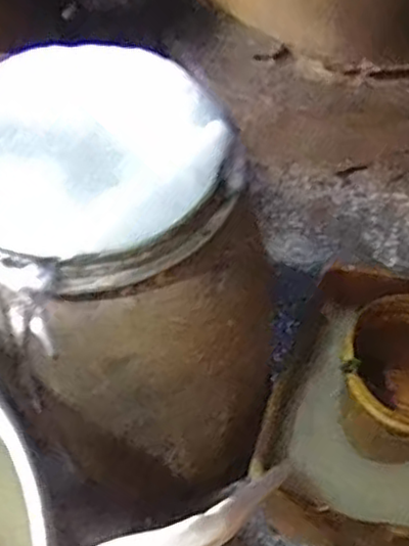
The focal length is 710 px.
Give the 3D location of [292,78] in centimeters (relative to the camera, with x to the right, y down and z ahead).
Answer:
(28.3, -59.6, 227.2)

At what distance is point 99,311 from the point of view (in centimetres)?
95.1

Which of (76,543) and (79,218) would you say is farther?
(76,543)

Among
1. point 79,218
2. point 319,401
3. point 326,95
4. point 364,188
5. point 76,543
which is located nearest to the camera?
point 79,218

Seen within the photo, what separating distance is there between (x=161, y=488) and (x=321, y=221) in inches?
35.11

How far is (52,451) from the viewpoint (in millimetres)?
1244

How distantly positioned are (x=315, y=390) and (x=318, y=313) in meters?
0.16

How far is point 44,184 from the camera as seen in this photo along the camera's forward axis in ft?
3.08

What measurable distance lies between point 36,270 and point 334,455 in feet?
2.60

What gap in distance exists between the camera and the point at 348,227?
6.284ft

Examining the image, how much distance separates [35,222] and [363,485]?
0.88 m

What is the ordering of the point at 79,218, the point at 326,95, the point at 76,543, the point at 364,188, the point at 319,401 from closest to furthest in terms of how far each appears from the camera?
the point at 79,218, the point at 76,543, the point at 319,401, the point at 364,188, the point at 326,95

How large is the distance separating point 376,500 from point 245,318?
1.835ft

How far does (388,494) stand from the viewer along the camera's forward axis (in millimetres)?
1401

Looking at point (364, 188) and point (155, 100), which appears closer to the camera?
point (155, 100)

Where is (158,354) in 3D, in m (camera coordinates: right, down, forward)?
(-0.062, 0.118, 1.030)

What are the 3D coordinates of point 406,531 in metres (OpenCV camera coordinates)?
(0.335, 0.430, 1.107)

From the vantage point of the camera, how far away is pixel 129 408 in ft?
3.63

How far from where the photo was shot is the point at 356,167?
2.10m

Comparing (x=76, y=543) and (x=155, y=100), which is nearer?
(x=155, y=100)

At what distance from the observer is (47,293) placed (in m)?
0.92

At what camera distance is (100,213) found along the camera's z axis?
2.992 ft

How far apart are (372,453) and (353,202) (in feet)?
2.64
